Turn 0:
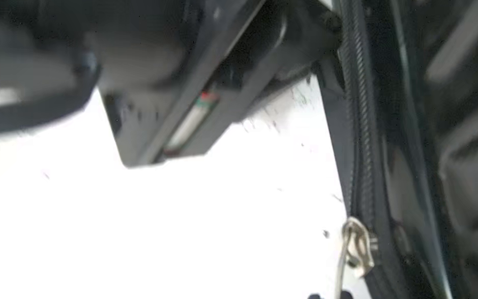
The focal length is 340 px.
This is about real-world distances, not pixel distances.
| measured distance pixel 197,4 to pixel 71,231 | 17.8 centimeters |
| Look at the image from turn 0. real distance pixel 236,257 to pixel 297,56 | 13.3 centimeters |
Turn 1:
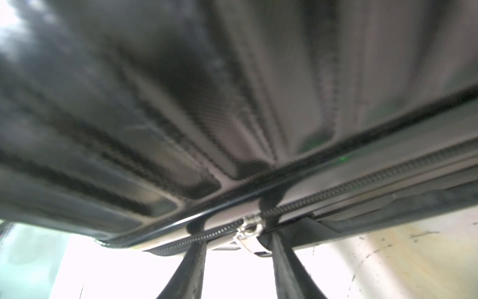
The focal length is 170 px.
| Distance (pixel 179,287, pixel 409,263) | 17.0 centimeters |
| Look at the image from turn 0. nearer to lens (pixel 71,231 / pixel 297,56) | Pixel 297,56 |
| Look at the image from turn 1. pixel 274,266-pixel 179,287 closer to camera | Pixel 179,287 |
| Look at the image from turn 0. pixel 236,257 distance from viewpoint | 21.0 centimeters |
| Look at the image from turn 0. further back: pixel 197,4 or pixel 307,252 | Pixel 307,252 |
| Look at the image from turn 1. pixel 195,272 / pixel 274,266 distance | 4.2 centimeters |
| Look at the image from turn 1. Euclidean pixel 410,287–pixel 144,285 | 28.7 centimeters |
